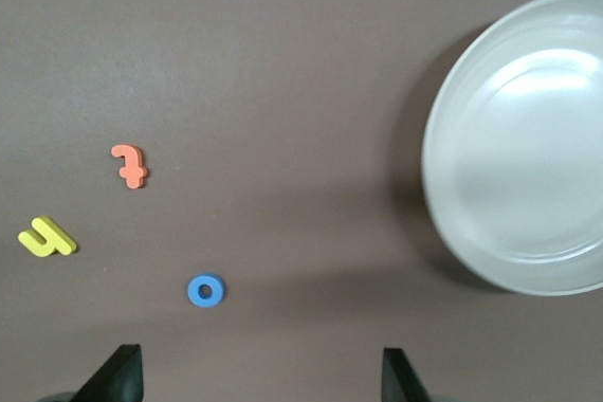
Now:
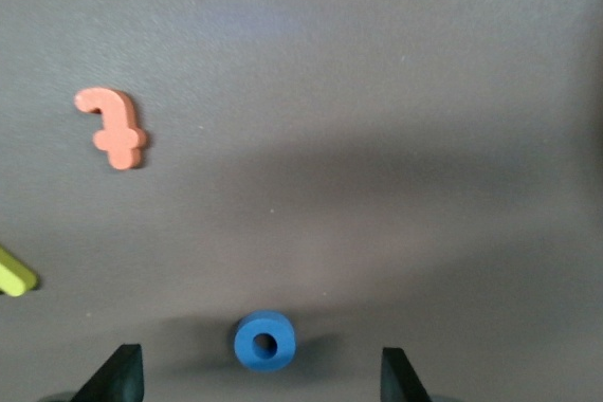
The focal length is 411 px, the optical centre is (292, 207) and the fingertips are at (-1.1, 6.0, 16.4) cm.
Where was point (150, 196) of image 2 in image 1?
[147, 203]
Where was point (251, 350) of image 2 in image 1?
[197, 294]
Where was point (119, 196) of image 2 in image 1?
[129, 202]
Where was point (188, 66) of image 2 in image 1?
[173, 135]
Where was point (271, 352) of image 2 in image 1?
[208, 295]
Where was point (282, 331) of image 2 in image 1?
[215, 284]
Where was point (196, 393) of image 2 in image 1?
[164, 318]
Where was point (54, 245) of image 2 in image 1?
[89, 228]
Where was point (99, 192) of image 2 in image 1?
[118, 199]
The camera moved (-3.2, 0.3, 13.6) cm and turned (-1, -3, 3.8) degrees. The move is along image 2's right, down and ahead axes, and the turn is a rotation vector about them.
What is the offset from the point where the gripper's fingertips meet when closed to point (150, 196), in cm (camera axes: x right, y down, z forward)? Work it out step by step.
In image 1: (147, 203)
Lens distortion: small
Corrected for the turn = (147, 203) rotated by (1, 3, -3.8) degrees = (171, 205)
Shift in x = 171 − 150 = 21 px
Pixels from centre = 171 − 292 = -121 px
Depth = (focal length × move right − pixels from centre × move ahead) / shift = (411 × (-3.2) − (-121) × 13.6) / 21 = (-1315.2 − (-1645.6)) / 21 = 330.4 / 21 = 15.7 cm
Right of the camera = (x − centre x) × depth / focal length = (150 − 292) × 15.7 / 411 = -5.4 cm
Down from the camera = (y − centre y) × depth / focal length = (196 − 207) × 15.7 / 411 = -0.4 cm
From the fingertips = (right, down, depth) − fingertips = (-5.4, -0.4, 15.7) − (-1.1, 6.0, 16.4) = (-4.3, -6.4, -0.7) cm
If I closed now, would that point be between the fingertips? no
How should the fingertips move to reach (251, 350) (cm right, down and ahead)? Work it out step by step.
In image 1: (197, 294)
Lens distortion: small
Corrected for the turn = (197, 294) rotated by (1, 3, -3.8) degrees = (225, 291)
Shift in y = 291 − 350 = -59 px
Pixels from centre = 291 − 207 = 84 px
Depth = (focal length × move down − pixels from centre × move ahead) / shift = (411 × 0.3 − 84 × 13.6) / (-59) = (123.3 − 1142.4) / (-59) = -1019.1 / (-59) = 17.3 cm
Right of the camera = (x − centre x) × depth / focal length = (251 − 292) × 17.3 / 411 = -1.7 cm
Down from the camera = (y − centre y) × depth / focal length = (350 − 207) × 17.3 / 411 = 6.0 cm
From the fingertips = (right, down, depth) − fingertips = (-1.7, 6.0, 17.3) − (-1.1, 6.0, 16.4) = (-0.6, 0.0, 0.9) cm
If I closed now, would that point be between the fingertips? maybe
